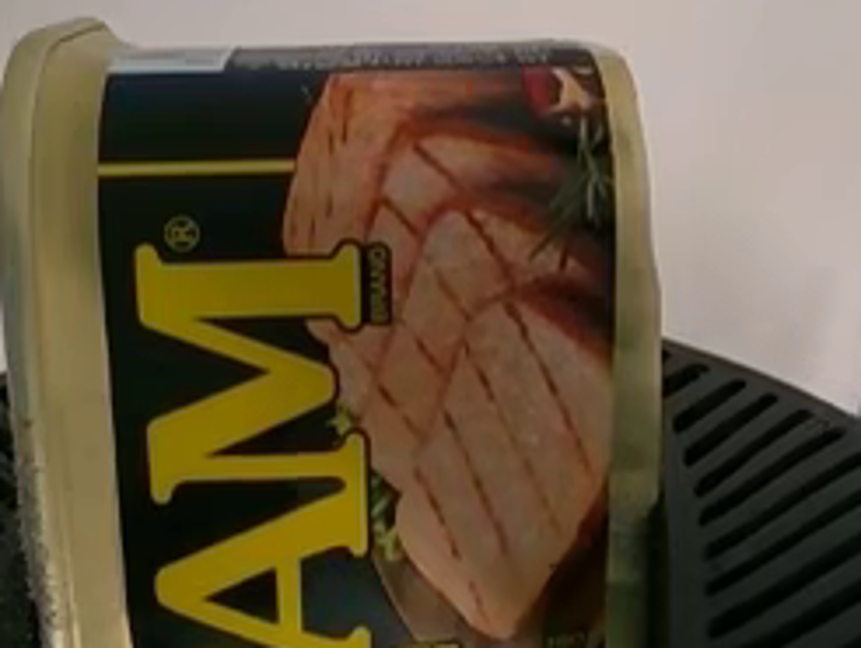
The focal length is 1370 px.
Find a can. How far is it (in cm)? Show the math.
Location: (330, 292)
Edges: (32, 562), (653, 508)
Apparent size = √((653 - 32)² + (562 - 508)²) = 623 px
Actual size ≈ 4.7 cm
Depth = focal length · actual size / apparent size = 1370 · 4.7 / 623 = 10.3 cm
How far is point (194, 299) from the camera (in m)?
0.100
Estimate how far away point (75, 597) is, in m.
0.101
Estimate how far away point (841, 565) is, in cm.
9.8
